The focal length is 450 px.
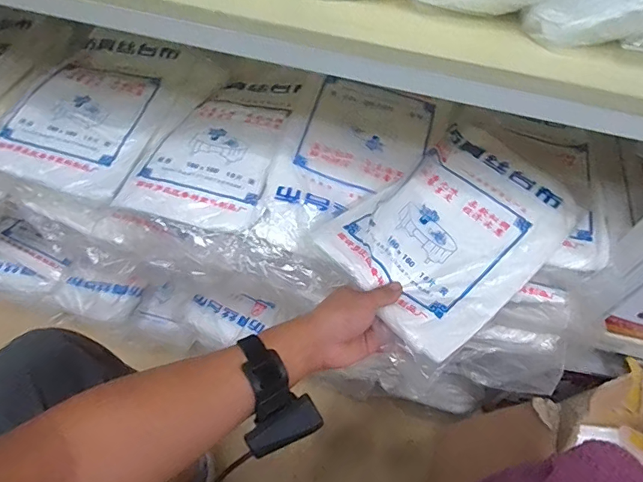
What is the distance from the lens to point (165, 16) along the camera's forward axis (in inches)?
17.30

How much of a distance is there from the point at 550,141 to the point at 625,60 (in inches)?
11.74

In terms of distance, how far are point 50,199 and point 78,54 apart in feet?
0.926

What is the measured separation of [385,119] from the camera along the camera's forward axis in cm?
68.2

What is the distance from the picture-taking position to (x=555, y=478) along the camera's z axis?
0.344 metres

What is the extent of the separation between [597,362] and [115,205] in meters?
0.826

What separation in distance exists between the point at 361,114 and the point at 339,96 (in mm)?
45

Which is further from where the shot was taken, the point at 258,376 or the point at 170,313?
the point at 170,313

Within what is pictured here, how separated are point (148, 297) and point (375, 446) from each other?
0.599 meters

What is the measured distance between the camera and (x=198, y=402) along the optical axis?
0.383 metres

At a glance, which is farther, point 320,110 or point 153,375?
point 320,110

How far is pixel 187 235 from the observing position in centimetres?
60.1

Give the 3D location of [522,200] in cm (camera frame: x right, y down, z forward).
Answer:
(26.4, -5.3, 58.0)

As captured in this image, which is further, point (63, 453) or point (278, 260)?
point (278, 260)

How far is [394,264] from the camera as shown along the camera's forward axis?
0.540m

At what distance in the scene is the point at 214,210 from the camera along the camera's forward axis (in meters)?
0.609

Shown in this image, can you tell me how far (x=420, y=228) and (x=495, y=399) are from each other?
515 millimetres

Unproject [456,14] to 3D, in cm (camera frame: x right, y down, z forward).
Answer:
(13.2, -22.1, 43.0)

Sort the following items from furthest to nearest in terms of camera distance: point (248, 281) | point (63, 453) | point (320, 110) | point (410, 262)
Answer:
1. point (248, 281)
2. point (320, 110)
3. point (410, 262)
4. point (63, 453)

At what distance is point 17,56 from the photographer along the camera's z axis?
0.754 m

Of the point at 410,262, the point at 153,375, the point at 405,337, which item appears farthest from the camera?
the point at 410,262

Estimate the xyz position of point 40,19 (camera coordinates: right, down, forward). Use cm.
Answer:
(-50.1, -39.6, 80.5)

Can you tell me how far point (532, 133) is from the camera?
2.306ft
